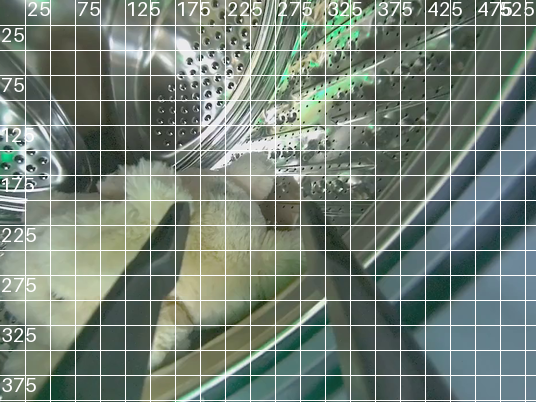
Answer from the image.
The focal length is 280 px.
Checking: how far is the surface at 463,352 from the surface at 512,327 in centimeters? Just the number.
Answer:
2
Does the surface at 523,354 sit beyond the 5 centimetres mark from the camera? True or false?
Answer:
true
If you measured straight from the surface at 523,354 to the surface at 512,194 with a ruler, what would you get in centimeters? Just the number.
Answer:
6
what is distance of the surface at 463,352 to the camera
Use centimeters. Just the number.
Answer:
11
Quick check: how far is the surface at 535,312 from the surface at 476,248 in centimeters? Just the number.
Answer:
3
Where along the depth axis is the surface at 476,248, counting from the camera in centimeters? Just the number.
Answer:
12
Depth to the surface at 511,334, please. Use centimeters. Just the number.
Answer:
11
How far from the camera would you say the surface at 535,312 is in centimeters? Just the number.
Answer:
10
